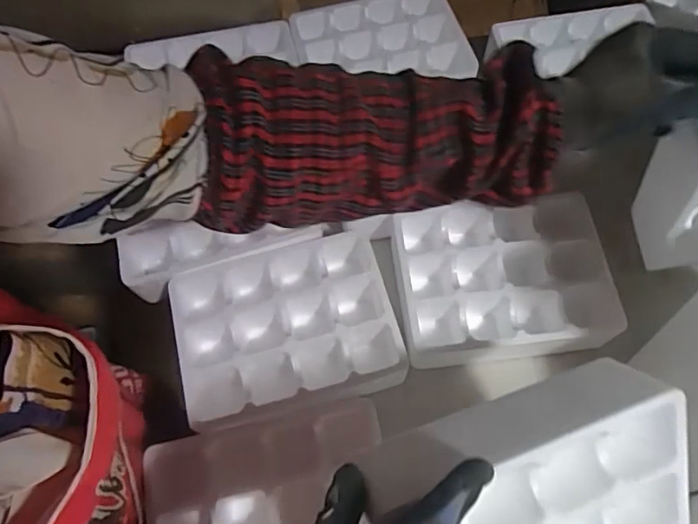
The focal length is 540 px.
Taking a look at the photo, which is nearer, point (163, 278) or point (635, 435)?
point (635, 435)

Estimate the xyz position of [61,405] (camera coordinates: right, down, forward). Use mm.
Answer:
(-148, 74, 282)

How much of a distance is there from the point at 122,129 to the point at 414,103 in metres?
0.178

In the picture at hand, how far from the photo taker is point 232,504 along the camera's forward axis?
58.7 centimetres

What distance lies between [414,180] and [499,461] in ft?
0.623

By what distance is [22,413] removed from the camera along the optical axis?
0.841 feet

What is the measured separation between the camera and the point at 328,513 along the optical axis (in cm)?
31.6

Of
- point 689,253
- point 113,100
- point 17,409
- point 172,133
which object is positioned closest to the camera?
point 17,409

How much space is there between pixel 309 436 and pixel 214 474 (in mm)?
102

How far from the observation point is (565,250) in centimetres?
64.9

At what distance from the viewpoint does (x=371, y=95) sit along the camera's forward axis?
35.6cm

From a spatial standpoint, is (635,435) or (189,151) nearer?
(189,151)

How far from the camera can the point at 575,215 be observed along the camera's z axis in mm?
660

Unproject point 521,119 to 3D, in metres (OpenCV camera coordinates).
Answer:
(0.108, -0.089, 0.335)

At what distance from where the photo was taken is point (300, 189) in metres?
0.361

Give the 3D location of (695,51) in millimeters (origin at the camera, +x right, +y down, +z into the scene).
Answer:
(239, -145, 367)

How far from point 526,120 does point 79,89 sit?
9.98 inches

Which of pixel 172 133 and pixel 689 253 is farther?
pixel 689 253

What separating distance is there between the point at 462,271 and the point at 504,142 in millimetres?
355

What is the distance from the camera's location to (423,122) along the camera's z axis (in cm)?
34.7

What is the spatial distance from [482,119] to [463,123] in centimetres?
1.2

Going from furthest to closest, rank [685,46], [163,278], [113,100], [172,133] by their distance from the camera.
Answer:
[163,278] → [685,46] → [172,133] → [113,100]

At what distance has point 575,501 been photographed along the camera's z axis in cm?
36.8
